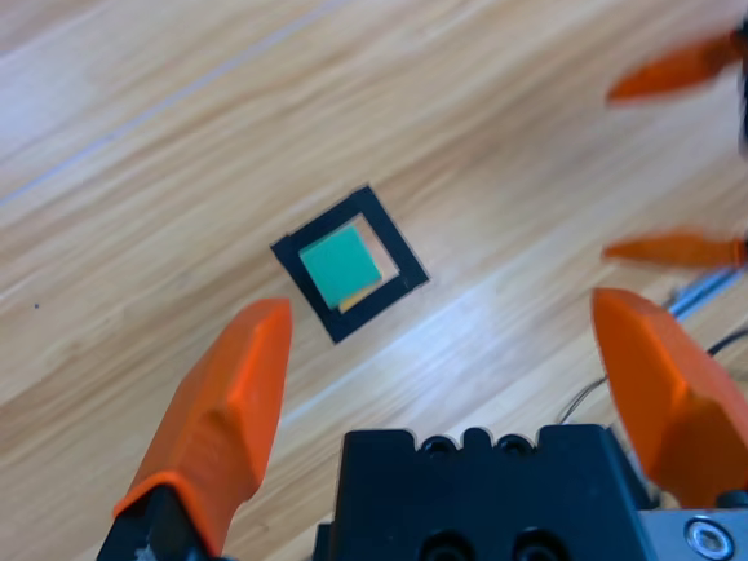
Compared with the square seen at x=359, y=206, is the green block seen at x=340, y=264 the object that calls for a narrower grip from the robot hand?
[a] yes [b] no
[a] yes
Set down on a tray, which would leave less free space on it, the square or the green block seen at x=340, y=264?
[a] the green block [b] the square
[b] the square
